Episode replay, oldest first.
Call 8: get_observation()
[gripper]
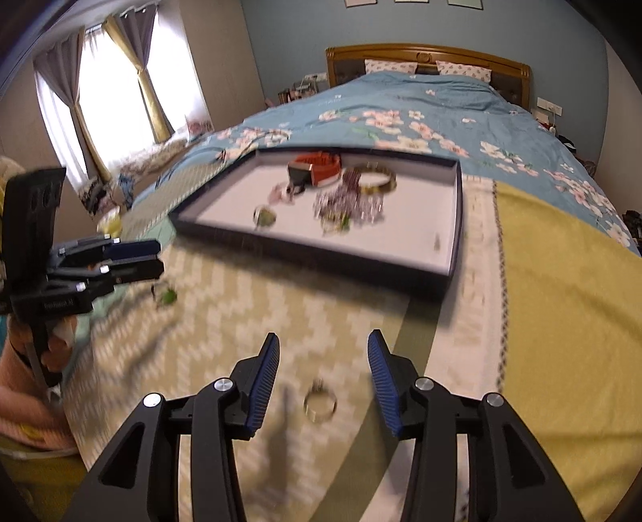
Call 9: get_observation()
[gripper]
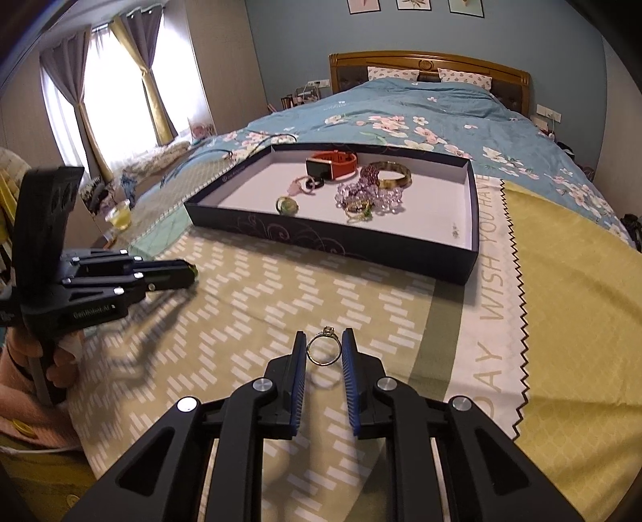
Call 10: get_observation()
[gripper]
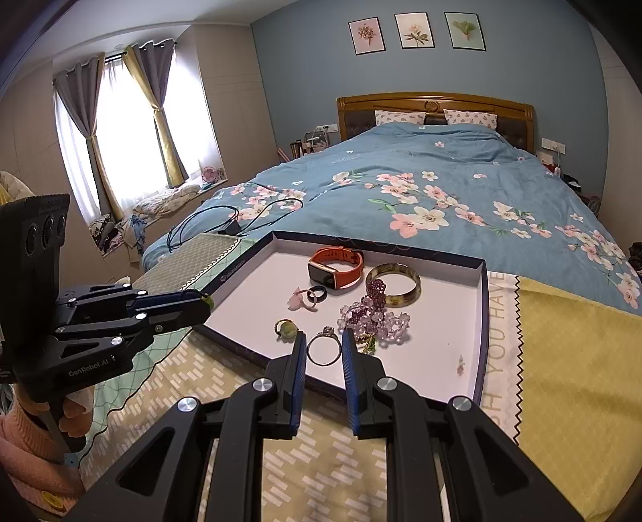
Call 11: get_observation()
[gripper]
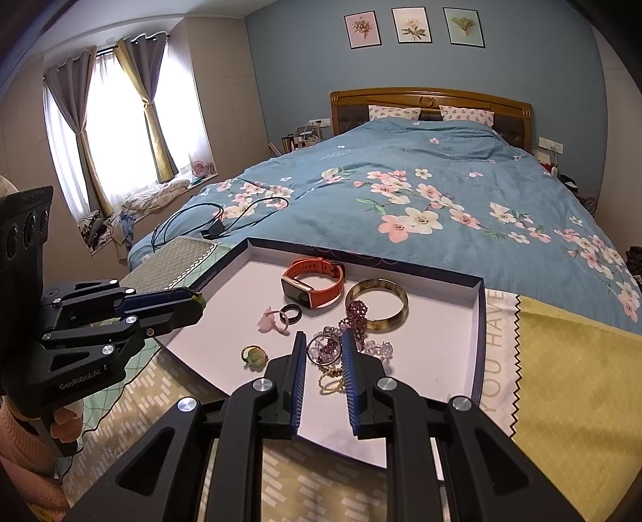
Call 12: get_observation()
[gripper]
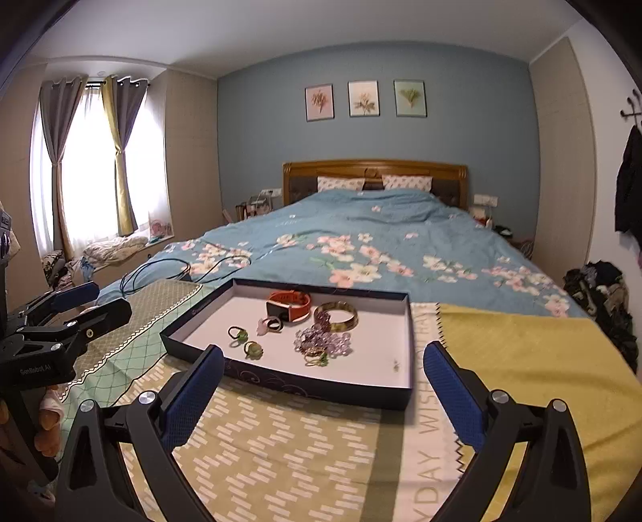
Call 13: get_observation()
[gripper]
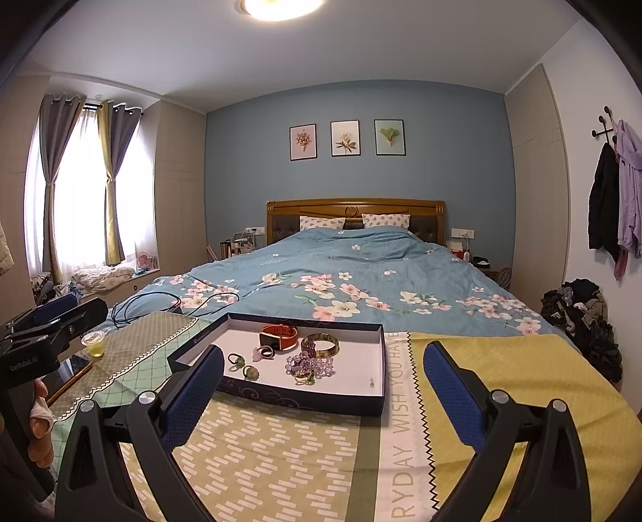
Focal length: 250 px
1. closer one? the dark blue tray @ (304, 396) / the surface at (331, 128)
the dark blue tray @ (304, 396)
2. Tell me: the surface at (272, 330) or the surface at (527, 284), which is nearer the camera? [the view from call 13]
It looks like the surface at (272, 330) is nearer.
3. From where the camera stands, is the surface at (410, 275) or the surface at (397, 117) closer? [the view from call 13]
The surface at (410, 275) is nearer the lens.
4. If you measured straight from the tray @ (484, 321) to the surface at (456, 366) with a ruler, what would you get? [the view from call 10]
My estimate is 4.7 centimeters.
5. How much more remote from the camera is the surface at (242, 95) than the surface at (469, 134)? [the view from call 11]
That's about 81.8 centimeters.
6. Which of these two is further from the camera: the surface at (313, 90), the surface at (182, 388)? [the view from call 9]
The surface at (313, 90) lies farther out.
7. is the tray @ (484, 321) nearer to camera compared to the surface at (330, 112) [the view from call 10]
yes
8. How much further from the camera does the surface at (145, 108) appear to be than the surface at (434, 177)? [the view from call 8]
Around 126.1 centimeters, I think.
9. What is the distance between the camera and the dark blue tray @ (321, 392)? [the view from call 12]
That's 21.1 centimeters.
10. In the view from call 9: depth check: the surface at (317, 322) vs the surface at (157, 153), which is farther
Farther: the surface at (157, 153)
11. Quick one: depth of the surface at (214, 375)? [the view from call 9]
13.8 centimeters or so.
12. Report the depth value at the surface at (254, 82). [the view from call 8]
Its depth is about 209.4 centimeters.
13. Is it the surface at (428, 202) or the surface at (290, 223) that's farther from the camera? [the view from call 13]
The surface at (290, 223) is the more distant one.
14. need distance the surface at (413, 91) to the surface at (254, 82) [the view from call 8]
approx 200.4 centimeters
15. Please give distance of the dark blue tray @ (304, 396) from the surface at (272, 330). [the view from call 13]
roughly 20.4 centimeters
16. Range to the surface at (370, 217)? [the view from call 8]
Somewhere near 22.5 centimeters.
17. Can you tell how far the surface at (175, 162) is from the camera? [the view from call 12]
About 203.5 centimeters from the camera.
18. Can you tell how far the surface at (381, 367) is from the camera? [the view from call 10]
It's about 9.4 centimeters away.
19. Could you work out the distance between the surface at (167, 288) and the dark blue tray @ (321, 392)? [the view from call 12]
I get 42.7 centimeters.
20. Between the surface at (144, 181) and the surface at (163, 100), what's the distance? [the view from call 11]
About 86.9 centimeters, straight-line.
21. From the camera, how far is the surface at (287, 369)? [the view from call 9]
Roughly 9.2 centimeters.
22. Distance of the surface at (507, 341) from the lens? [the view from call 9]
The camera is 12.1 centimeters from the surface at (507, 341).
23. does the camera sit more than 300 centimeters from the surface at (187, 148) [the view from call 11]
no
